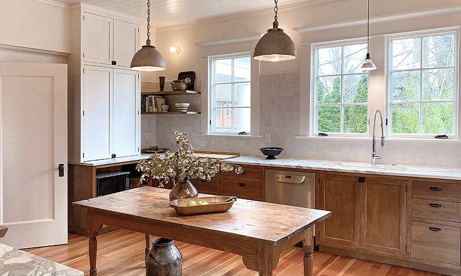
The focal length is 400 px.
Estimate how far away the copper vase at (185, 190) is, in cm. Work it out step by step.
Edge pixels: (169, 195), (197, 191)
Physical span ≈ 21.3 cm
Apparent span = √((197 − 169)² + (195 − 191)²) = 28 px
Depth = focal length × physical span ÷ apparent span = 400 × 21.3 ÷ 28 = 304.3 cm
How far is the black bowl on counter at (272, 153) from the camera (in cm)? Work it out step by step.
Edge pixels: (259, 149), (283, 149)
Physical span ≈ 29.9 cm
Apparent span = 283 − 259 = 24 px
Depth = focal length × physical span ÷ apparent span = 400 × 29.9 ÷ 24 = 498.3 cm
